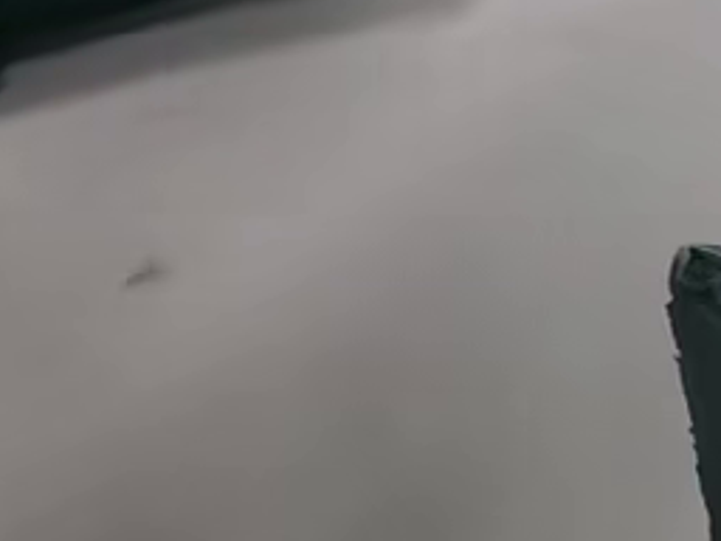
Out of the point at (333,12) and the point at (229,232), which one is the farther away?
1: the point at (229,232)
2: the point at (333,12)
2
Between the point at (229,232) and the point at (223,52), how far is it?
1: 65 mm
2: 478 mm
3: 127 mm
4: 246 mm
1
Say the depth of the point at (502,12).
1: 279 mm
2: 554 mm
1
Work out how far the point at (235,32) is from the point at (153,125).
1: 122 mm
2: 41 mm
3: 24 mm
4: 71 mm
2
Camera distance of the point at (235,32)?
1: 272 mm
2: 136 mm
1
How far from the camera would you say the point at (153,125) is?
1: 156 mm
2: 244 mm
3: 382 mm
2
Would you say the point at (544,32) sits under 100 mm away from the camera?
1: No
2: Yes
1
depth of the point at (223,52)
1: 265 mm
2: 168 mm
1
